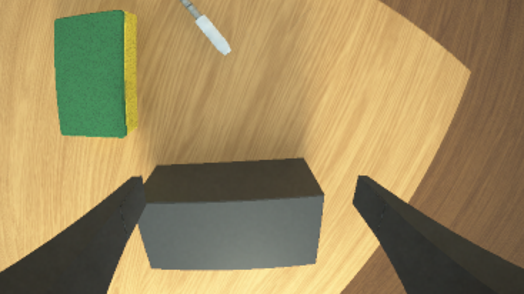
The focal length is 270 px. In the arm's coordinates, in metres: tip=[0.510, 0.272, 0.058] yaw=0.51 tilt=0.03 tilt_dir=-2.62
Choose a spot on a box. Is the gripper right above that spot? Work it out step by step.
Box: at (232, 216)
Spot straight below the gripper: (246, 126)
Gap right in the picture ~ -0.010 m
Gap up in the picture ~ -0.044 m
Picture right, in the arm's axes = (cos(yaw), sin(yaw)) = (cos(0.51), sin(0.51)) = (0.873, 0.488)
Picture up, in the arm's axes = (-sin(yaw), cos(yaw)) = (-0.488, 0.873)
Move = gap right * picture right + gap up * picture up = -0.010 * (0.873, 0.488) + (-0.044) * (-0.488, 0.873) = (0.013, -0.043) m
New position = tip + move = (0.510, 0.272) + (0.013, -0.043) = (0.523, 0.229) m
Distance to move = sqrt(0.013**2 + (-0.043)**2) = 0.045 m
Lined up (within 0.02 m)? 0.045 >= 0.02, so no
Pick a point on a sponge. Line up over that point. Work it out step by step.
Sponge: at (96, 74)
Spot straight below the gripper: (246, 126)
Gap right in the picture ~ -0.113 m
Gap up in the picture ~ 0.048 m
Picture right, in the arm's axes = (cos(yaw), sin(yaw)) = (cos(0.51), sin(0.51)) = (0.873, 0.488)
Picture up, in the arm's axes = (-sin(yaw), cos(yaw)) = (-0.488, 0.873)
Move = gap right * picture right + gap up * picture up = -0.113 * (0.873, 0.488) + 0.048 * (-0.488, 0.873) = (-0.122, -0.013) m
New position = tip + move = (0.510, 0.272) + (-0.122, -0.013) = (0.388, 0.259) m
Distance to move = sqrt((-0.122)**2 + (-0.013)**2) = 0.123 m
Already lined up (within 0.02 m)? 0.123 >= 0.02, so no
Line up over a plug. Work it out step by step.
Plug: at (204, 23)
Spot straight below the gripper: (246, 126)
Gap right in the picture ~ -0.033 m
Gap up in the picture ~ 0.083 m
Picture right, in the arm's axes = (cos(yaw), sin(yaw)) = (cos(0.51), sin(0.51)) = (0.873, 0.488)
Picture up, in the arm's axes = (-sin(yaw), cos(yaw)) = (-0.488, 0.873)
Move = gap right * picture right + gap up * picture up = -0.033 * (0.873, 0.488) + 0.083 * (-0.488, 0.873) = (-0.069, 0.056) m
New position = tip + move = (0.510, 0.272) + (-0.069, 0.056) = (0.441, 0.328) m
Distance to move = sqrt((-0.069)**2 + 0.056**2) = 0.089 m
Already lined up (within 0.02 m)? 0.089 >= 0.02, so no
